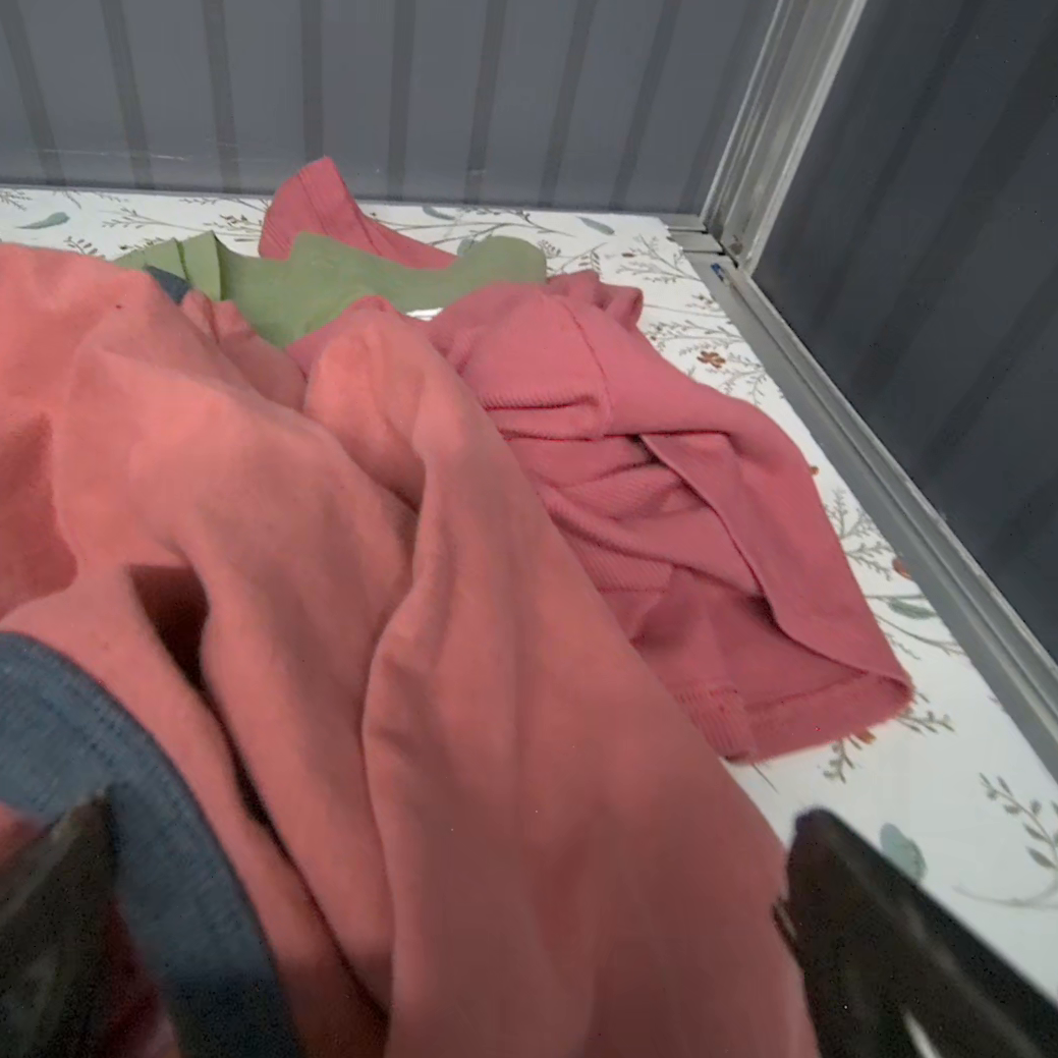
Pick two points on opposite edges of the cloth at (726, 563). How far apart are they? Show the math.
Real span ≈ 16.8 cm
Opposite edges: (541, 287), (842, 736)
Span in pixels = √((842 − 541)² + (736 − 287)²) = 541 px
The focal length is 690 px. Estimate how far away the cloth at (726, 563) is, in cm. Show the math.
Distance from the camera = focal length × real span / span in pixels = 690 × 16.8 / 541 = 21.4 cm
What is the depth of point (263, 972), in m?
0.086
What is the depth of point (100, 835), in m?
0.089
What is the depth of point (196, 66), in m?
0.424
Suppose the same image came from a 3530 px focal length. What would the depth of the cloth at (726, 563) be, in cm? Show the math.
Distance from the camera = focal length × real span / span in pixels = 3530 × 16.8 / 541 = 109.6 cm
